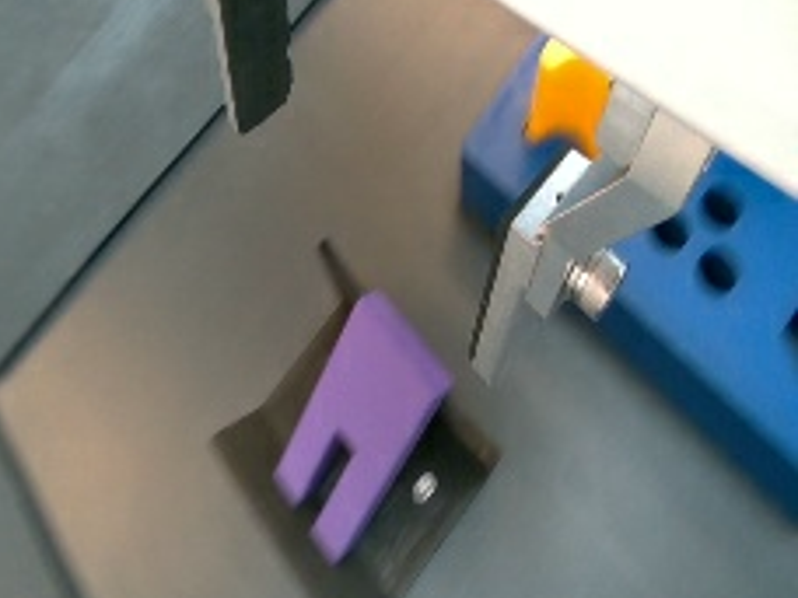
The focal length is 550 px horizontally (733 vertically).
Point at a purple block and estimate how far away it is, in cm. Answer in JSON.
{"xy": [379, 386], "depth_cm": 26.6}
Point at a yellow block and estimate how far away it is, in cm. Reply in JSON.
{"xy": [568, 99], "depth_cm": 28.0}
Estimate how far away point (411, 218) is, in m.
0.36
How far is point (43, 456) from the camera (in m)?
0.37
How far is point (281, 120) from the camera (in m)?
0.40
